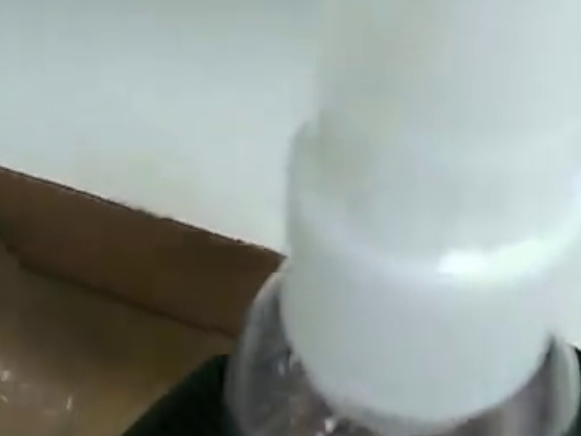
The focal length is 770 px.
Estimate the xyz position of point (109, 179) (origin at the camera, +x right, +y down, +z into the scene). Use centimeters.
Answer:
(-5.5, -1.1, 24.9)

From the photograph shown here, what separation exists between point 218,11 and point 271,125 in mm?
60

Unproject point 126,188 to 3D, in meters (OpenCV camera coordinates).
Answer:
(-0.050, -0.009, 0.246)

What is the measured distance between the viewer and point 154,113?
0.27 m

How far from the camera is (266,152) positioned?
249 millimetres

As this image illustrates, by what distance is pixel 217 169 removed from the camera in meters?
0.25

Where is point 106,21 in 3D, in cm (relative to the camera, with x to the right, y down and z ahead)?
(-6.5, -7.1, 29.5)

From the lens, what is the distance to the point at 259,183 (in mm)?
242

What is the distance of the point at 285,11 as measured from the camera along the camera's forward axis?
286 mm

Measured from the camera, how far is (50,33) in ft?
0.97

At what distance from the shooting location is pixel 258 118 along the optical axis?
25.8cm

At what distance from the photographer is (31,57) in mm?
289

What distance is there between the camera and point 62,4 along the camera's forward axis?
0.998 ft
